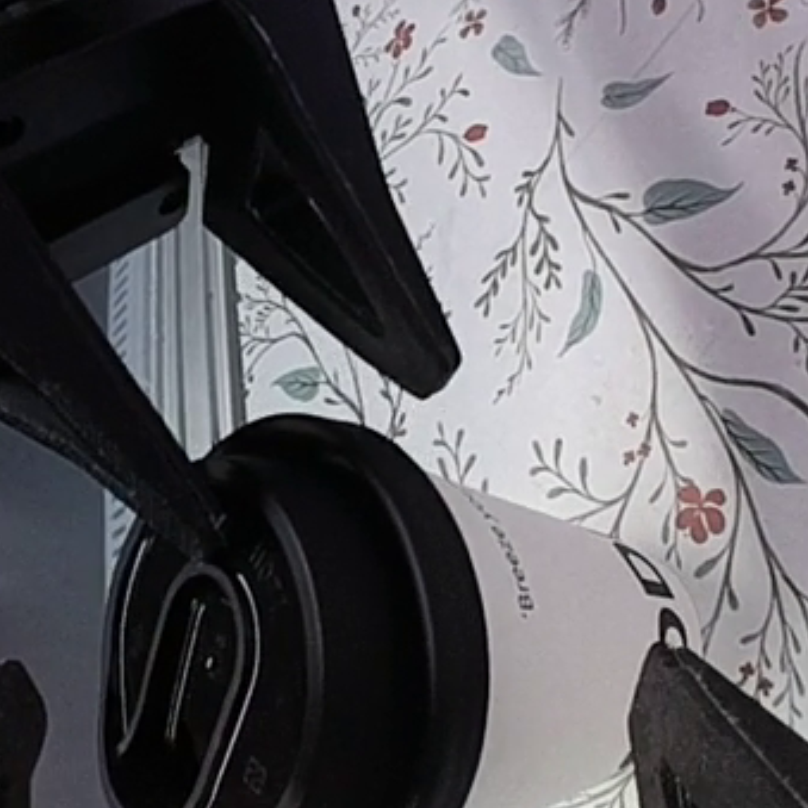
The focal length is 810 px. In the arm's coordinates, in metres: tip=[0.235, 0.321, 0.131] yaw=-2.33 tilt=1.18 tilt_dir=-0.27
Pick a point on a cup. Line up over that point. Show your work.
Cup: pixel (399, 668)
Going straight down, the gripper lands at: (379, 707)
Gap right in the image ≈ 0.001 m
Gap up in the image ≈ 0.005 m
Image right, in the arm's axes = (cos(yaw), sin(yaw)) = (cos(-2.33), sin(-2.33)) = (-0.688, -0.725)
Image up, in the arm's axes = (-sin(yaw), cos(yaw)) = (0.725, -0.688)
Move = gap right × image right + gap up × image up = 0.001 × (-0.688, -0.725) + 0.005 × (0.725, -0.688) = (0.003, -0.004) m
Goal = tip + move = (0.235, 0.321) + (0.003, -0.004) = (0.238, 0.317) m
Distance to move = √(0.003² + (-0.004)²) = 0.005 m
Lined up before moving (within 0.02 m)? 0.005 < 0.02, so yes
